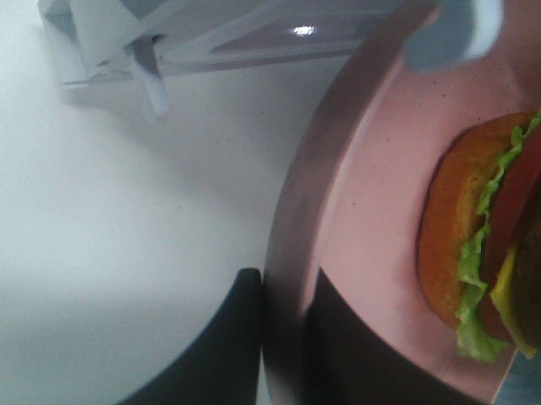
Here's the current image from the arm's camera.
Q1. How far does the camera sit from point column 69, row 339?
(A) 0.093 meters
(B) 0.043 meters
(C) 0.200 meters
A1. C

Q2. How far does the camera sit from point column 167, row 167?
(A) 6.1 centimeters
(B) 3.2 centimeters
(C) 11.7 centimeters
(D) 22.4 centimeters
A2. D

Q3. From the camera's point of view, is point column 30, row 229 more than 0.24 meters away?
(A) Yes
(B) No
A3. B

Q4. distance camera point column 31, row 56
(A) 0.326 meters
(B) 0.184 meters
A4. B

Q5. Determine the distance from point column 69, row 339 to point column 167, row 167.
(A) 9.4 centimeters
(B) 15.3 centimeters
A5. A

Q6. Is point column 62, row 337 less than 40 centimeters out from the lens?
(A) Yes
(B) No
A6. A

